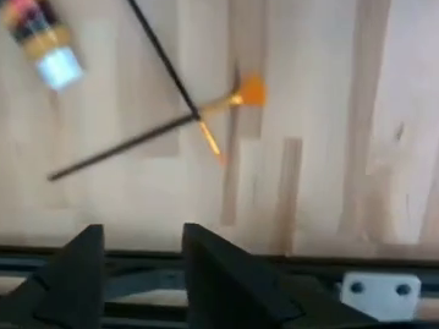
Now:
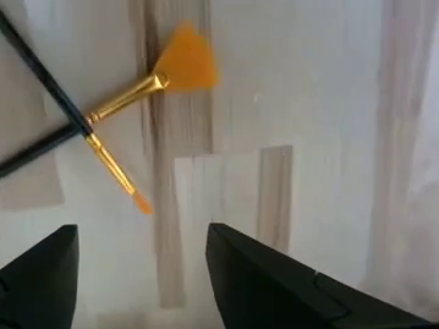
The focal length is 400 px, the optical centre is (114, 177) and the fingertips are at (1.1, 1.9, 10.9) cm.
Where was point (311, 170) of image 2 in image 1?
[311, 153]
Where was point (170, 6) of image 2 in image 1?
[248, 62]
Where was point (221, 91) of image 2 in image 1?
[268, 107]
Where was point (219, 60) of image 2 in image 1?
[269, 92]
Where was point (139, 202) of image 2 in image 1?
[219, 159]
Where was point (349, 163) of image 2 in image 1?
[332, 150]
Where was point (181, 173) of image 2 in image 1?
[243, 146]
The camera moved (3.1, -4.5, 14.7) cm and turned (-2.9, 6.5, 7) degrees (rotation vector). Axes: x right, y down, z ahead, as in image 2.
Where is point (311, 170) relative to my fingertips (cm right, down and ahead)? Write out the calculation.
Same point in image 1: (311, 153)
Lens distortion: small
With the camera's turn undone = (311, 153) rotated by (2.9, -6.5, -7) degrees = (253, 114)
Disparity in x = 253 - 311 = -58 px
Pixels from centre = 253 - 114 = 139 px
Depth = (focal length * move right - pixels from centre * move ahead) / disparity = (400 * 3.1 - 139 * 14.7) / (-58) = (1240 - 2043.3) / (-58) = -803.3 / (-58) = 13.8 cm
Right of the camera = (x - centre x) * depth / focal length = (311 - 114) * 13.8 / 400 = 6.8 cm
Down from the camera = (y - centre y) * depth / focal length = (170 - 177) * 13.8 / 400 = -0.2 cm
From the fingertips = (right, down, depth) - fingertips = (6.8, -0.2, 13.8) - (1.1, 1.9, 10.9) = (5.7, -2.1, 2.9) cm
If I closed now, would that point be between the fingertips? no
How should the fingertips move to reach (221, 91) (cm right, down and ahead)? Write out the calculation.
Same point in image 1: (268, 107)
Lens distortion: small, but the parallax is too slight for a reliable depth
Depth by eye: about 13.7 cm
Right of the camera = (x - centre x) * depth / focal length = (221 - 114) * 13.7 / 400 = 3.7 cm
Down from the camera = (y - centre y) * depth / focal length = (91 - 177) * 13.7 / 400 = -2.9 cm
From the fingertips = (right, down, depth) - fingertips = (3.7, -2.9, 13.7) - (1.1, 1.9, 10.9) = (2.6, -4.8, 2.8) cm
If I closed now, would that point be between the fingertips? no
